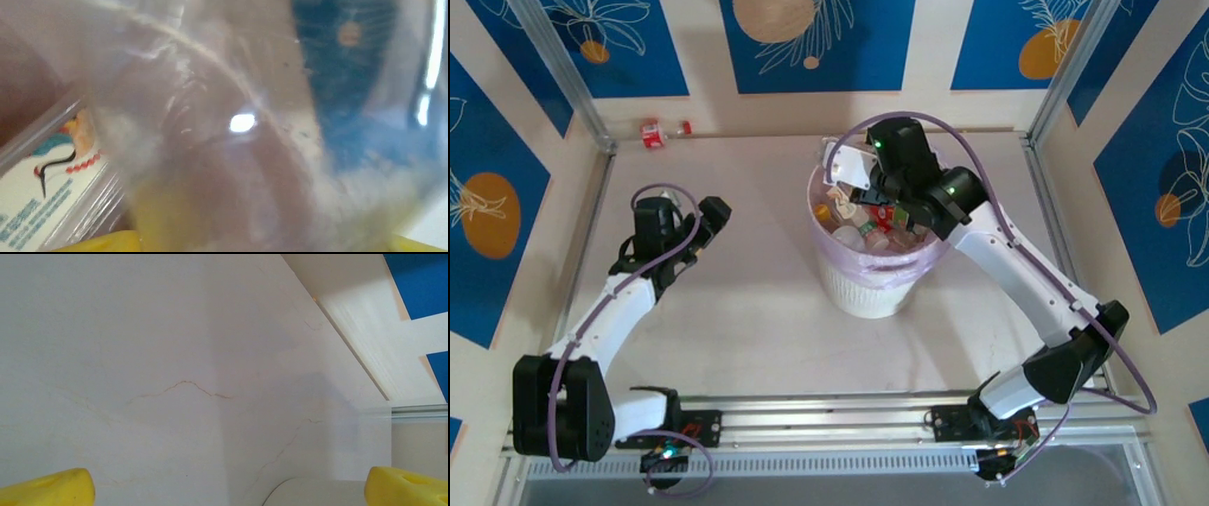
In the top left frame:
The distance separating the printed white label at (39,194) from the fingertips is 10 cm.
